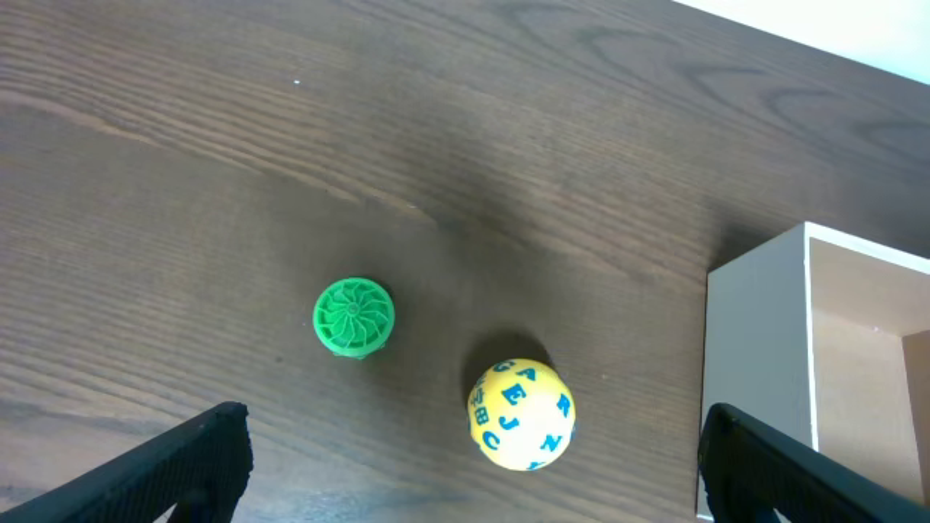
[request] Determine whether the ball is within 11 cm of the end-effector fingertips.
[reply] Nope.
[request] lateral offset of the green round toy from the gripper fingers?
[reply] Left: 7.4 cm.
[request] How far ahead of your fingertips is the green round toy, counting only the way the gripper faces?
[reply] 19.0 cm.
